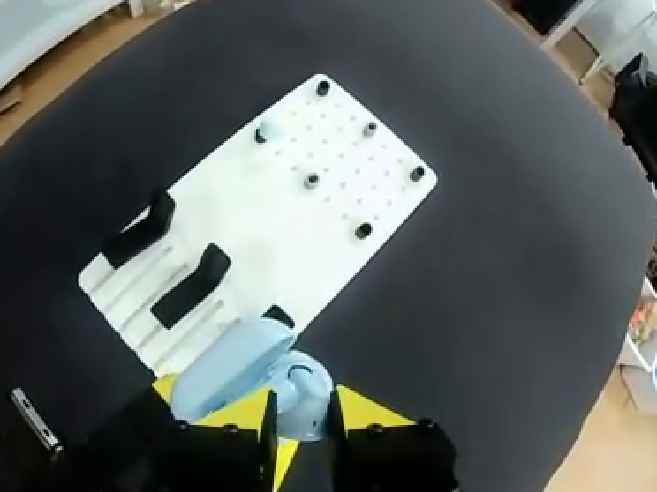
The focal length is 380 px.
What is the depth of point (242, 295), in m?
0.283
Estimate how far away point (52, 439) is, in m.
0.112
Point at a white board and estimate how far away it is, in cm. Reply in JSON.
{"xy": [292, 244], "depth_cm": 29.9}
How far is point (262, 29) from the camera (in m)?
0.349
